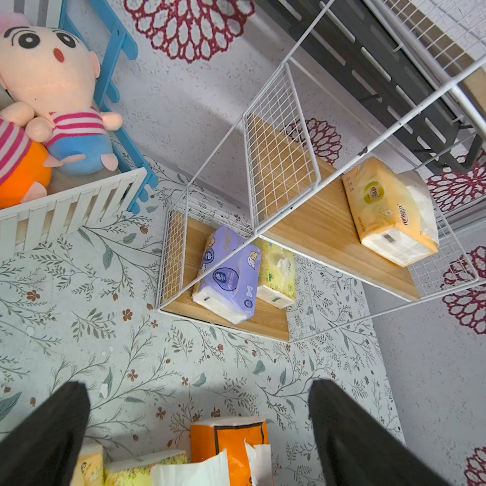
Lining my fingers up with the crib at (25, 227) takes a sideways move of 0.22m left.
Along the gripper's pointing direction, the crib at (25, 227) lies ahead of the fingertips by 0.24m.
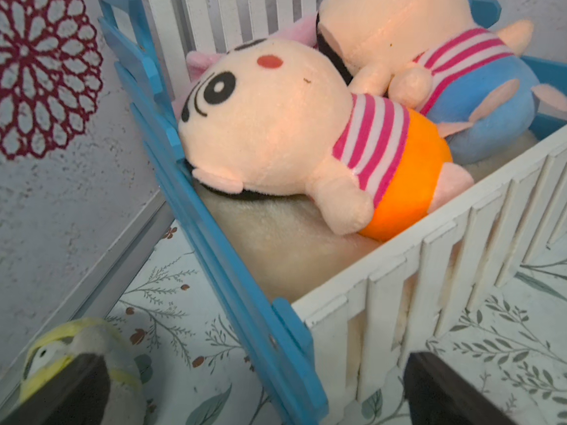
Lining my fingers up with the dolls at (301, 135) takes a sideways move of 0.02m right.
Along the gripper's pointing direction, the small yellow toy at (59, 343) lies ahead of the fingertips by 0.06m.
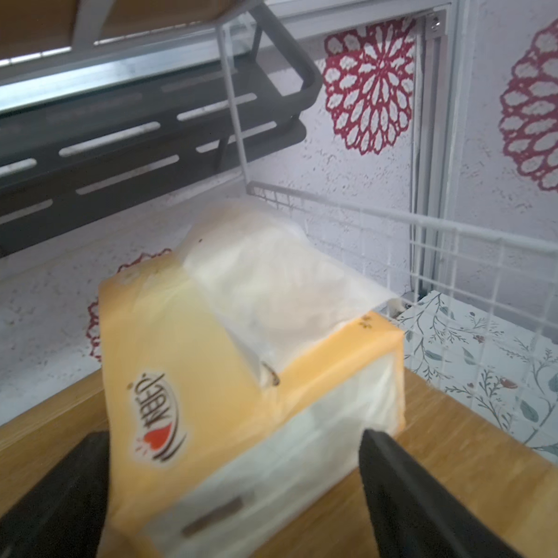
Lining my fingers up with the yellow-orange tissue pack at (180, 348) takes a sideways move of 0.02m left.
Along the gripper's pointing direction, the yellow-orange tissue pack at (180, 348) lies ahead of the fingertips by 0.03m.
